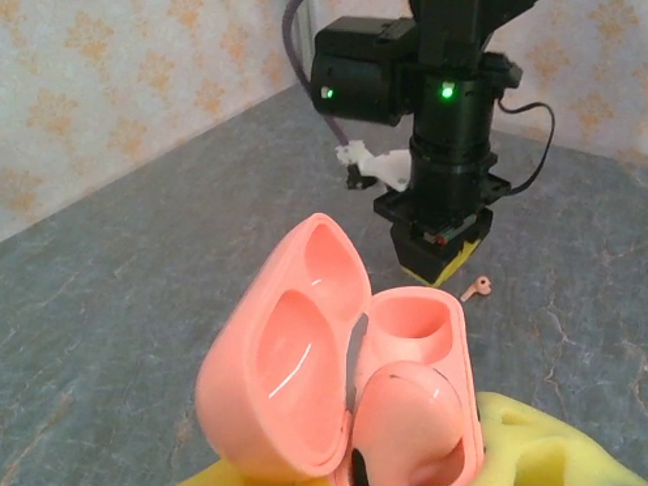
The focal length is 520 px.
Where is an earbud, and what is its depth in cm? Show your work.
Location: (409, 412)
Edge pixels: (353, 430), (461, 430)
Size in the image = 461 - 353 = 108 px
True size: about 1.5 cm
Depth = focal length * true size / size in the image = 520 * 1.5 / 108 = 7.2 cm
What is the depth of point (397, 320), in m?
0.108
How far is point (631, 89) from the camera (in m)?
0.668
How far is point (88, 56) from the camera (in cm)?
58.3
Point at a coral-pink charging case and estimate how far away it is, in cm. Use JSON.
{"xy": [272, 414], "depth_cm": 5.7}
